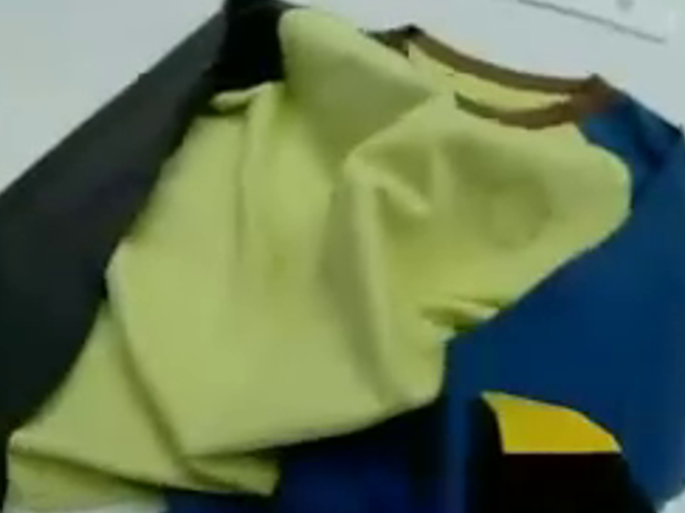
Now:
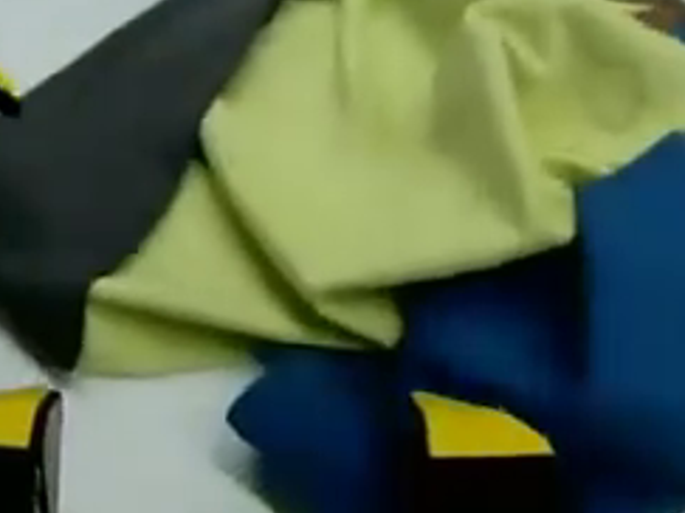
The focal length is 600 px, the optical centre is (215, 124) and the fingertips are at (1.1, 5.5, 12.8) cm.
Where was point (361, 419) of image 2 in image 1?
out of view
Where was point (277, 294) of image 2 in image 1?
[169, 449]
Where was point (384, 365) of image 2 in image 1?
out of view
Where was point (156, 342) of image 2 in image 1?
[69, 482]
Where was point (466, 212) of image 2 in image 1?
[337, 371]
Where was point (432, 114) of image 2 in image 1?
[318, 256]
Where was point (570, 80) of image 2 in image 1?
[457, 212]
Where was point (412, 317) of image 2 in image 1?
[288, 471]
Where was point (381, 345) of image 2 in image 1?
[261, 494]
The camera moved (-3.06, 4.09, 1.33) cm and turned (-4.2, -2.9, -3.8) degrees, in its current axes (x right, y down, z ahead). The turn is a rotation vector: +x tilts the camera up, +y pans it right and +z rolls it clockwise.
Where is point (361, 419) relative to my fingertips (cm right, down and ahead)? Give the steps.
Match in image 1: out of view, so can't triangulate
Estimated depth ≈ 13.9 cm
Right of the camera ≈ 3.8 cm
Down from the camera ≈ 7.6 cm
Offset = (right, down, depth) − fingertips = (3.8, 7.6, 13.9) − (1.1, 5.5, 12.8) = (2.7, 2.1, 1.1) cm
If I closed now, would that point be between the fingertips? no
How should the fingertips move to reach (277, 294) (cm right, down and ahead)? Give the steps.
Match in image 1: (169, 449)
Lens distortion: too large to triangulate
Estimated depth ≈ 17.3 cm
Right of the camera ≈ 1.9 cm
Down from the camera ≈ 5.1 cm
Offset = (right, down, depth) − fingertips = (1.9, 5.1, 17.3) − (1.1, 5.5, 12.8) = (0.8, -0.4, 4.5) cm
If I closed now, would that point be between the fingertips? no
